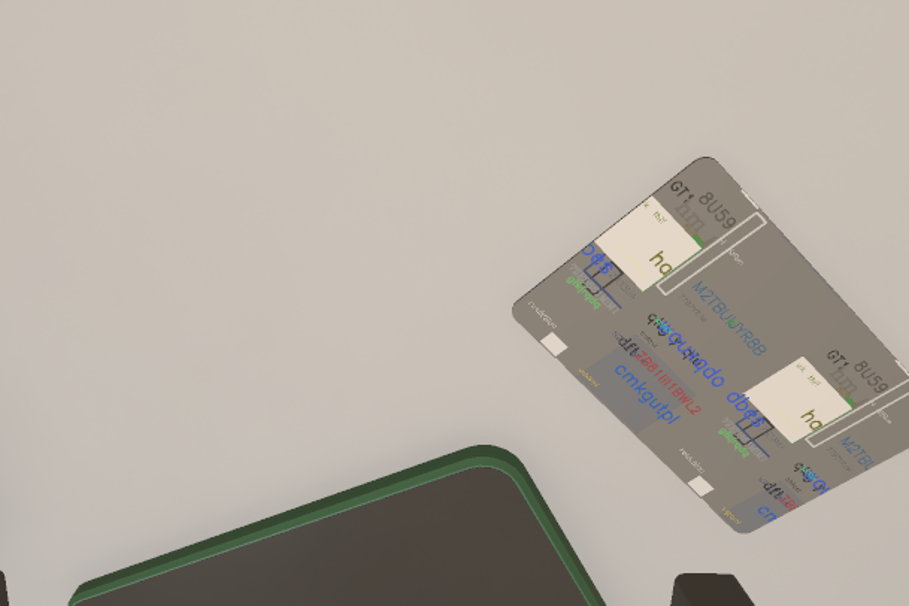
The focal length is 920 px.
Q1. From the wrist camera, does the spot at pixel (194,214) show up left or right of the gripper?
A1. left

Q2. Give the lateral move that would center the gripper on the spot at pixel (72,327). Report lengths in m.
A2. left: 0.070 meters

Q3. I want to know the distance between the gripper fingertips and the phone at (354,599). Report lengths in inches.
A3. around 4.8 inches

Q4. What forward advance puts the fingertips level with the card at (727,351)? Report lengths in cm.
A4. around 7.5 centimeters

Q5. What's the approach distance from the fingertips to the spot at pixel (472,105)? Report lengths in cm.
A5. around 7.7 centimeters

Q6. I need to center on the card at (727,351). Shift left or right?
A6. right

